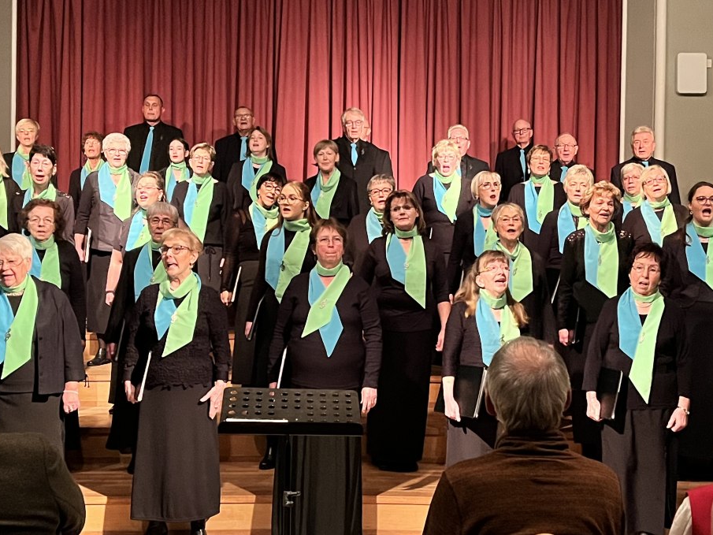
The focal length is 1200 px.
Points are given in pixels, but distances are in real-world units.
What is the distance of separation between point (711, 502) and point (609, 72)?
27.2ft

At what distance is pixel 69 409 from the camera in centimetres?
481

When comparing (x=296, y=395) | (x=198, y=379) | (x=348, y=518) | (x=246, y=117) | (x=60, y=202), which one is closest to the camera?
(x=296, y=395)

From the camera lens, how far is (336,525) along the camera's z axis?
3468 mm

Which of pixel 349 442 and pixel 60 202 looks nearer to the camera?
pixel 349 442

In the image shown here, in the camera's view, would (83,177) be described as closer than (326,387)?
No

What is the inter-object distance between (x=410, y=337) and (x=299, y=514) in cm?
252

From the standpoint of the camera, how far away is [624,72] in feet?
31.3

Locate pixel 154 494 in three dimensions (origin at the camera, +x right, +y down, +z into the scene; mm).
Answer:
(-836, 936, 4934)

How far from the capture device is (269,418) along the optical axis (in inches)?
120

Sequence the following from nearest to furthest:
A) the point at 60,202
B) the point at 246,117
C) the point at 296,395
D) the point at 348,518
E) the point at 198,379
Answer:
the point at 296,395 → the point at 348,518 → the point at 198,379 → the point at 60,202 → the point at 246,117

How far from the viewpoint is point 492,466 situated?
2.15 metres

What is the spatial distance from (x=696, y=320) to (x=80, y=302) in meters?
2.99

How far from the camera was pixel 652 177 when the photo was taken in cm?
626

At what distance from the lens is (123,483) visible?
5479mm

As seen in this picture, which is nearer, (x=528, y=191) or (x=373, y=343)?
(x=373, y=343)

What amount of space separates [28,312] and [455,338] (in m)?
1.79

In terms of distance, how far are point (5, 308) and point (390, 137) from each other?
5.77 metres

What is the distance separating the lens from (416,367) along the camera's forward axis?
230 inches

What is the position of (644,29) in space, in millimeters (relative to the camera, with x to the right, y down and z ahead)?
(2249, -1861, 9388)

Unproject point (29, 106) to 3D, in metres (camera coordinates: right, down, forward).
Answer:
(-2.66, -1.31, 9.72)

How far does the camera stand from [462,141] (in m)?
8.07

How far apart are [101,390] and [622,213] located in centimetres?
308
